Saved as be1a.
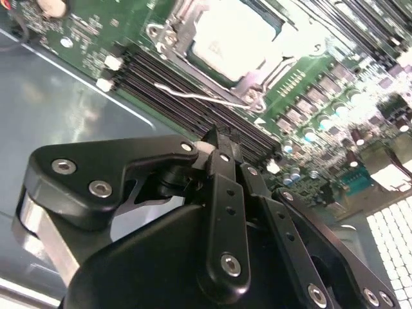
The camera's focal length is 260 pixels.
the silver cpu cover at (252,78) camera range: 17.7 cm
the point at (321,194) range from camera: 23.6 cm
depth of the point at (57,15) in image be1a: 17.2 cm
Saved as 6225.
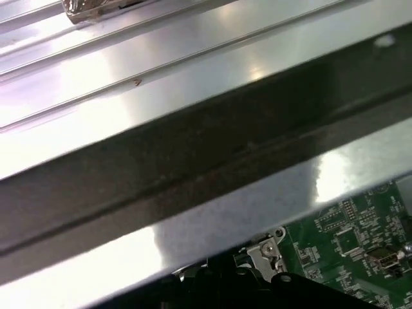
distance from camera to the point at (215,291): 9.5 cm
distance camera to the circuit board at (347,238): 18.4 cm
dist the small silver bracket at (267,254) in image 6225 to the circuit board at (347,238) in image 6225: 6.2 cm
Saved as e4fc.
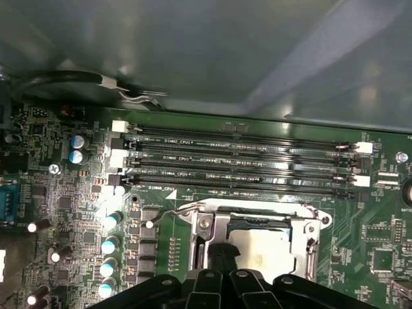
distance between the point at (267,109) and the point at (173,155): 6.3 cm
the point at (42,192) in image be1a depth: 6.6 cm
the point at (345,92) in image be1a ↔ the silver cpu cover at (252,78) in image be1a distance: 6.7 cm
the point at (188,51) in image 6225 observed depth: 20.8 cm
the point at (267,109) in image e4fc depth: 14.7 cm
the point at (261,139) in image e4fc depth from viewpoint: 16.8 cm
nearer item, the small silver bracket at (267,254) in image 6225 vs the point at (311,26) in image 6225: the small silver bracket at (267,254) in image 6225
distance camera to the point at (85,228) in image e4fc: 16.0 cm
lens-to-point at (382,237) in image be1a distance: 18.3 cm
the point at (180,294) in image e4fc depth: 10.4 cm
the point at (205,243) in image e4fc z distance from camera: 16.1 cm
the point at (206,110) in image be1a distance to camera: 20.5 cm
